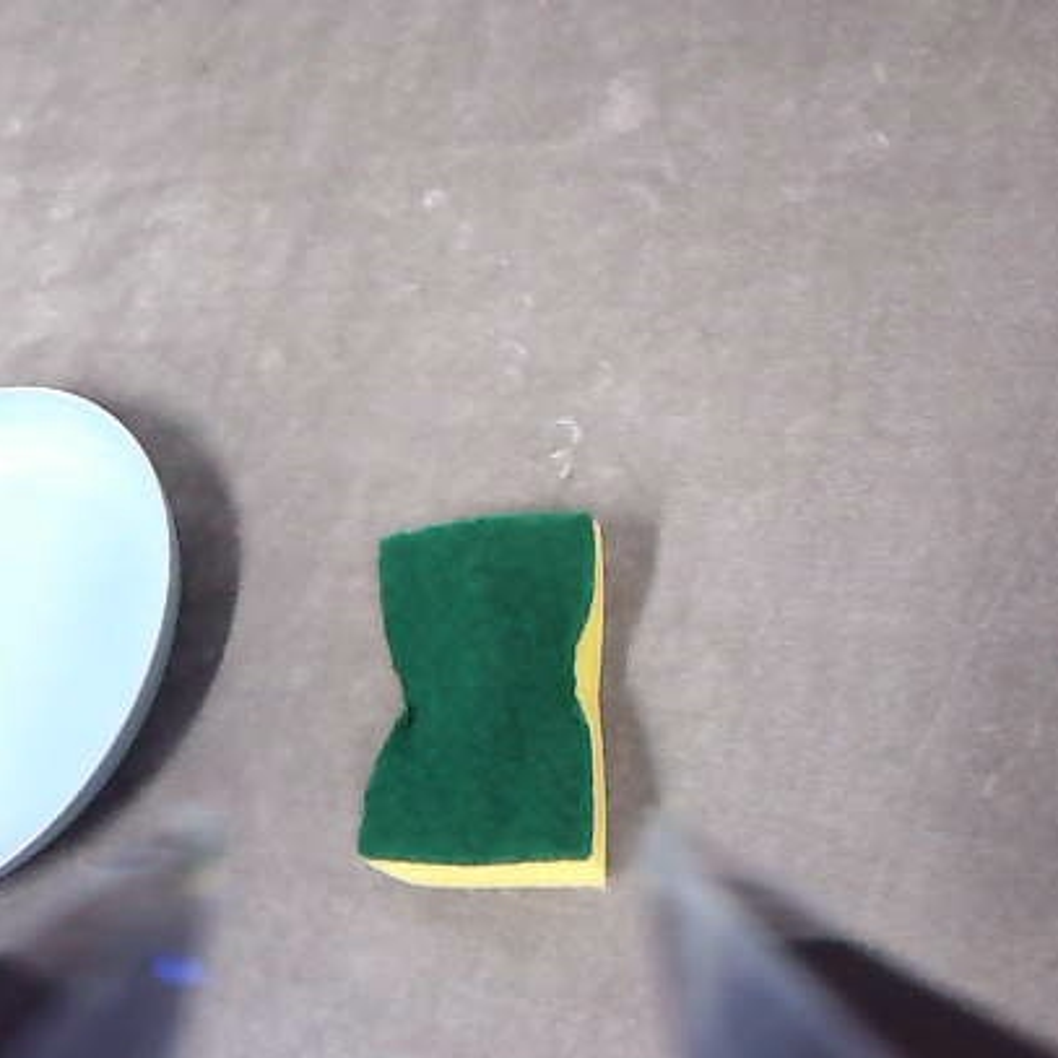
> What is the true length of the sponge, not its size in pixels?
0.102 metres
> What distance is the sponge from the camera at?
0.309 metres
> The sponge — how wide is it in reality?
0.055 metres
